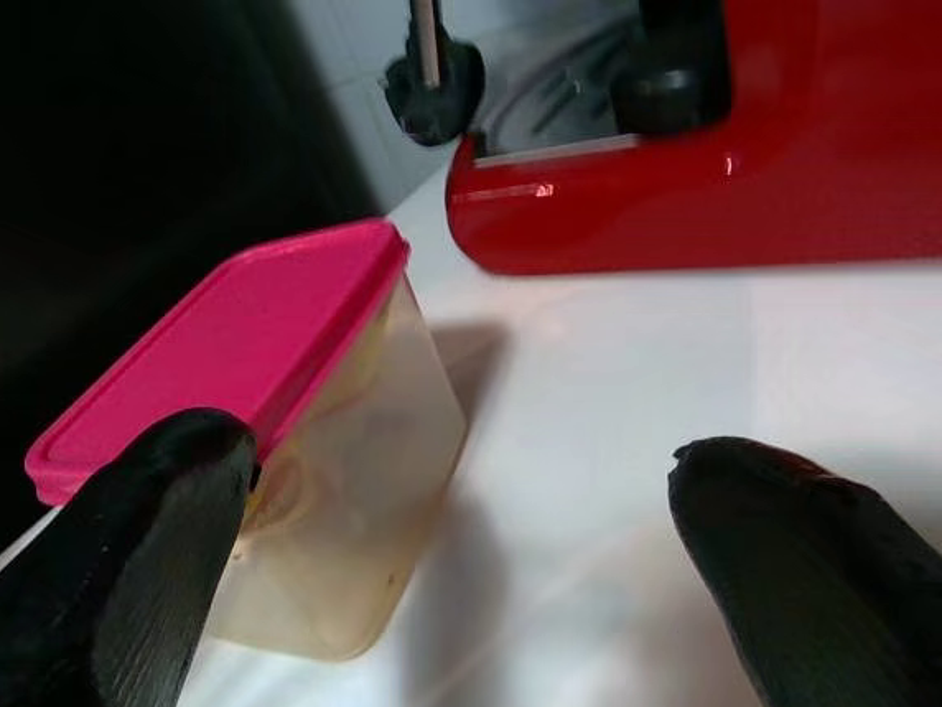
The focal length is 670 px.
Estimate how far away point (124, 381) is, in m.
0.160
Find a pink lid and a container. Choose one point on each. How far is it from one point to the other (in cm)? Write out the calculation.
Pink lid: pixel (247, 346), depth: about 14.8 cm
Container: pixel (303, 338), depth: about 13.9 cm
Gap in the image plane: about 1.4 cm
Depth gap = 14.8 - 13.9 = 0.9 cm
Total distance = sqrt(gap in the image plane^2 + depth gap^2) = sqrt(1.4^2 + 0.9^2) = 1.7 cm
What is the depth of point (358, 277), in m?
0.155
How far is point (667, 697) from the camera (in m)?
0.116
